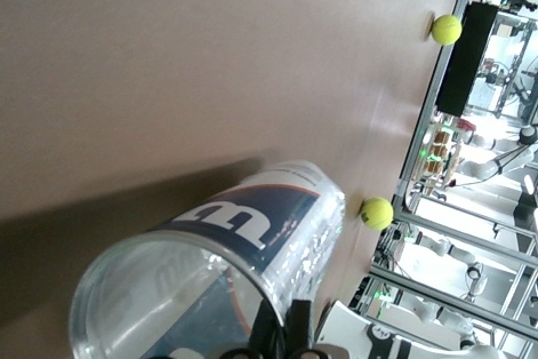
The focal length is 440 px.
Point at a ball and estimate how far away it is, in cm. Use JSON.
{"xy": [376, 209], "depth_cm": 90.4}
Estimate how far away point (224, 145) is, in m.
0.27
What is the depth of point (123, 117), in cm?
17.8
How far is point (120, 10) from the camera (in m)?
0.16
